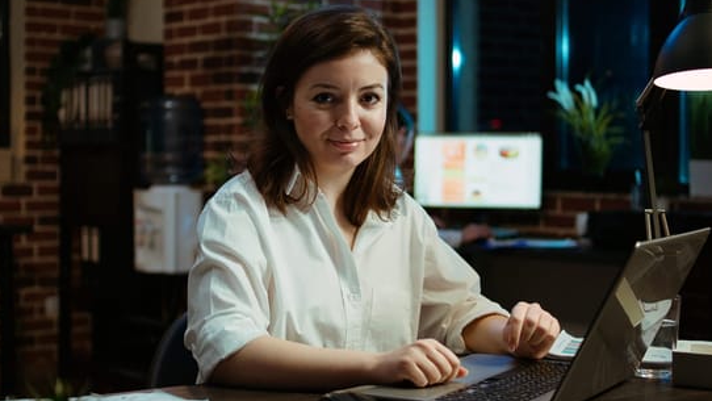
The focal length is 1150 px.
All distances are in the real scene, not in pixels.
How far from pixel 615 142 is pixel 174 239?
6.17 ft

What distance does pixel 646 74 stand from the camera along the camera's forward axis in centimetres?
469

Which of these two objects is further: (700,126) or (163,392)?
(700,126)

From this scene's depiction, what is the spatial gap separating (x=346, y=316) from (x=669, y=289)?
0.52 m

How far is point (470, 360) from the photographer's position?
179 cm

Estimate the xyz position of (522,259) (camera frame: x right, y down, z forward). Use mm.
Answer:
(634, 226, 4418)

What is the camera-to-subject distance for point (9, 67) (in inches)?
237

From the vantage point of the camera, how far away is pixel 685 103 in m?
4.41

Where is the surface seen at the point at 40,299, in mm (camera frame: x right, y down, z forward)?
(-1686, 526, 6144)

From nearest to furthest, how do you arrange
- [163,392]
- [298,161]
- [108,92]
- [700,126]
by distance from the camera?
[163,392] → [298,161] → [700,126] → [108,92]

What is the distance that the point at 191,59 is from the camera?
5.16 metres

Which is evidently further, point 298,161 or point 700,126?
point 700,126

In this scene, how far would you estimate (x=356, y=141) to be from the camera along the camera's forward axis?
1824 mm

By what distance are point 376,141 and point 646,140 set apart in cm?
43

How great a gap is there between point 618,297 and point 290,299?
617mm

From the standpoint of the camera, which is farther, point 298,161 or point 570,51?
point 570,51

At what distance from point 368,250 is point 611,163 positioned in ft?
10.1

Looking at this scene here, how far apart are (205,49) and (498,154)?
138 cm

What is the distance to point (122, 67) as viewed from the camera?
525cm

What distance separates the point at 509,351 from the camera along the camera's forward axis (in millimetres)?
1842

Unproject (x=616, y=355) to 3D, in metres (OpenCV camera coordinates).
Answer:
(0.34, 0.20, 1.53)

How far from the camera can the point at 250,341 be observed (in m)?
1.63

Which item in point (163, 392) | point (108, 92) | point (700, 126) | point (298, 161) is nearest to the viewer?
point (163, 392)
